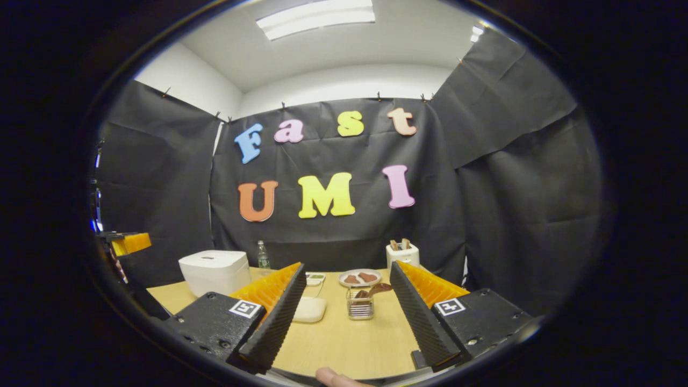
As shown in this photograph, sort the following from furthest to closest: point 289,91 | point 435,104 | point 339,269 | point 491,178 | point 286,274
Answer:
point 289,91
point 435,104
point 339,269
point 491,178
point 286,274

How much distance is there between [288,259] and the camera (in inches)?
39.73

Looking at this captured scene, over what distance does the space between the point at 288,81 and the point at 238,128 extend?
1.43 metres

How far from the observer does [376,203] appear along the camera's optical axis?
1.05 meters

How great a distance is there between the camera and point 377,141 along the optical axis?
3.839 ft

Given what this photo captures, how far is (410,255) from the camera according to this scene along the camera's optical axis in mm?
619

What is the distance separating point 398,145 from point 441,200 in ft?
1.73

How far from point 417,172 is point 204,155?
5.356ft

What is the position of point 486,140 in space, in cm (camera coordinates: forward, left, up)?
(68.8, -80.6, 37.8)

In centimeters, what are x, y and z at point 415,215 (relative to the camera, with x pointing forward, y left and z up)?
(102.4, -43.8, -12.6)

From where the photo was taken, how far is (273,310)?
0.07 metres

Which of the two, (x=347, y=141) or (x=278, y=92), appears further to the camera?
(x=278, y=92)

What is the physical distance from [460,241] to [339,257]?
0.81 m

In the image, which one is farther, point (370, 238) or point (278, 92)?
point (278, 92)

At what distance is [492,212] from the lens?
0.71m

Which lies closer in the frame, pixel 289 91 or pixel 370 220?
pixel 370 220

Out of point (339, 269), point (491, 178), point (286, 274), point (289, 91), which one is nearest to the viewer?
point (286, 274)

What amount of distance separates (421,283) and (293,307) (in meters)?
0.10

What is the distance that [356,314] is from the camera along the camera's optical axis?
377 millimetres

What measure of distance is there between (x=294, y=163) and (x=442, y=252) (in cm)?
122.5

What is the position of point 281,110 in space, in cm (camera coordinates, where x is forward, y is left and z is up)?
(123.6, 56.9, 86.2)

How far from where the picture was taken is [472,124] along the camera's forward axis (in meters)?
0.77

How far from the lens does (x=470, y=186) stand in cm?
89.0
